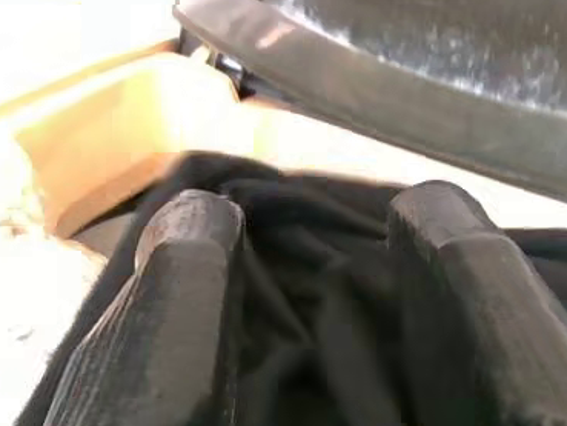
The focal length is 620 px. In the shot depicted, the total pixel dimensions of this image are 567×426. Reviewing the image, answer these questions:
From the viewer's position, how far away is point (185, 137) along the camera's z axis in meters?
0.45

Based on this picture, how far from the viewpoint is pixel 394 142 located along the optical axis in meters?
0.44

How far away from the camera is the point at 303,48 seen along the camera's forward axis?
0.44m

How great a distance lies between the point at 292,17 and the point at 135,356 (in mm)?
413

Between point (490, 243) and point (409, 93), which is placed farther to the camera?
point (409, 93)

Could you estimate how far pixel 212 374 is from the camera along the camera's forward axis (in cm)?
6.0

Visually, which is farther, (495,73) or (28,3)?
(28,3)

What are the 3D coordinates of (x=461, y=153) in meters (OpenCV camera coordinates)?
(0.123, -0.042, 0.427)

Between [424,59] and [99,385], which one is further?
[424,59]

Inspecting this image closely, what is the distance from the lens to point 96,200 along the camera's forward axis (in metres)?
0.39

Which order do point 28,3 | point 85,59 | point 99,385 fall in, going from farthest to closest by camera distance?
point 28,3, point 85,59, point 99,385

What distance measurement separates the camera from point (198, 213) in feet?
0.27

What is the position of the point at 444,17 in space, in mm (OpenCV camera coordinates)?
(113, -137, 426)

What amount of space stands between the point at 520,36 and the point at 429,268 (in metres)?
0.39

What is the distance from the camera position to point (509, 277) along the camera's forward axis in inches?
2.63

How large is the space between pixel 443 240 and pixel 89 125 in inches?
12.78

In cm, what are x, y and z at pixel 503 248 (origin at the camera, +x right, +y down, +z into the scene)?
(2.5, 0.4, 7.2)

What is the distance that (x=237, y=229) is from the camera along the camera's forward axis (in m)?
0.08

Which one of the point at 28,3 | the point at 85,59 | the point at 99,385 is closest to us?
the point at 99,385

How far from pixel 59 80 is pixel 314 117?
0.18 m

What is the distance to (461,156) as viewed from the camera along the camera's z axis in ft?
1.40

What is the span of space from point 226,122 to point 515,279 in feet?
1.29

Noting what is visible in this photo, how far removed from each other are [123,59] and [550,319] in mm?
371
